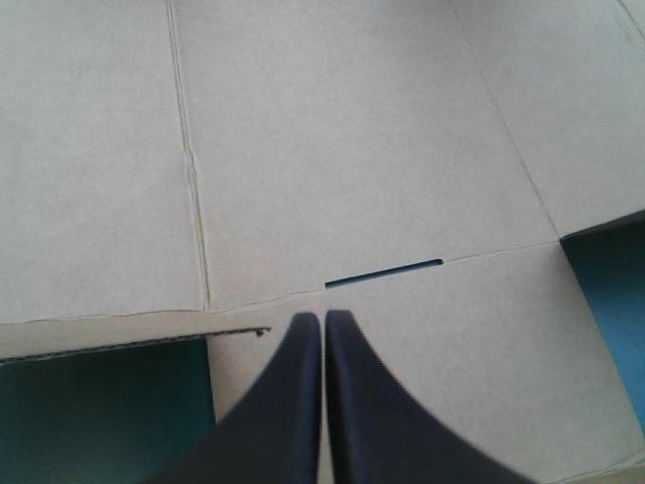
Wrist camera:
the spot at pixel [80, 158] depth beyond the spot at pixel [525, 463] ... 56 mm
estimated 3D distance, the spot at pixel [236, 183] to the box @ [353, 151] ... 66 mm
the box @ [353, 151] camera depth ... 273 mm
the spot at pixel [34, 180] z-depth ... 260 mm
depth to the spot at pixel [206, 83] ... 289 mm
